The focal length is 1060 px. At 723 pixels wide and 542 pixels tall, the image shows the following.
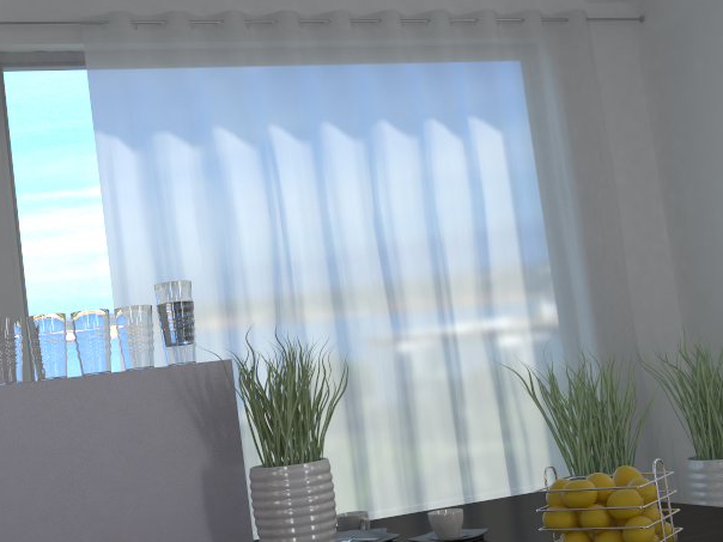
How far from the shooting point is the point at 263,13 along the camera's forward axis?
541cm

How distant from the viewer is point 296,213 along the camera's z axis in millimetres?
5236

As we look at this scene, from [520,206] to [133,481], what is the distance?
4.05 metres

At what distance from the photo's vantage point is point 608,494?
1.91 m

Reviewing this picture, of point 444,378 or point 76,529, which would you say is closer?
point 76,529

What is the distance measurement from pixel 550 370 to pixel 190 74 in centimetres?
223

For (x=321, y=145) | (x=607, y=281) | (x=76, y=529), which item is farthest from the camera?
(x=607, y=281)

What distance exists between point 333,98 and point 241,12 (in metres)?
0.62

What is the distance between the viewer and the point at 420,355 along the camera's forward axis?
17.7 ft

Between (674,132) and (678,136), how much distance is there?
0.13 feet

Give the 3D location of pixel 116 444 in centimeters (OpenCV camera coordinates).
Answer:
(-44, 31, 187)

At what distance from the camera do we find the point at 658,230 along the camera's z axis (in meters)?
6.11

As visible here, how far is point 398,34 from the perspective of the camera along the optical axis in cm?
555

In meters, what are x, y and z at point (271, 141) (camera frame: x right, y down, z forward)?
(-0.45, -0.64, 5.27)

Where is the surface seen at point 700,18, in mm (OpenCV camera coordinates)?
(1778, -1326, 5760)

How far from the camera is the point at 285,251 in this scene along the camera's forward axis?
518cm

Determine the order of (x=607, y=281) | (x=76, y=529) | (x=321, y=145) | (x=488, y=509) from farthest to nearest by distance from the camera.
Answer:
(x=607, y=281)
(x=321, y=145)
(x=488, y=509)
(x=76, y=529)

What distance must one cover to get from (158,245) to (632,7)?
3156 mm

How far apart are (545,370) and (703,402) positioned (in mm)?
815

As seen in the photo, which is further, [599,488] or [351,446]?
[351,446]

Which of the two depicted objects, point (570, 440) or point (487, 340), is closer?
point (570, 440)

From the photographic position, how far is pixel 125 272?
16.1 ft

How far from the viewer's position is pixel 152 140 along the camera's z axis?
503cm
